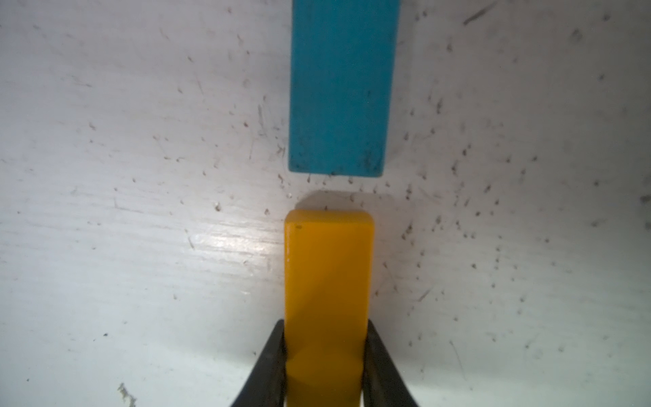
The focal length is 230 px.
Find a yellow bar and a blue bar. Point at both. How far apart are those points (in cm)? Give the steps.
Yellow bar: at (327, 268), depth: about 7.3 cm
Blue bar: at (340, 88), depth: about 6.6 cm
Gap across the image: about 5.0 cm
Depth gap = 7.3 - 6.6 = 0.7 cm
Straight-line distance = sqrt(gap across the image^2 + depth gap^2) = sqrt(5.0^2 + 0.7^2) = 5.0 cm
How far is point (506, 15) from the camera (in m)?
0.073
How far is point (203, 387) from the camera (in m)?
0.107
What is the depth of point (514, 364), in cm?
9.8
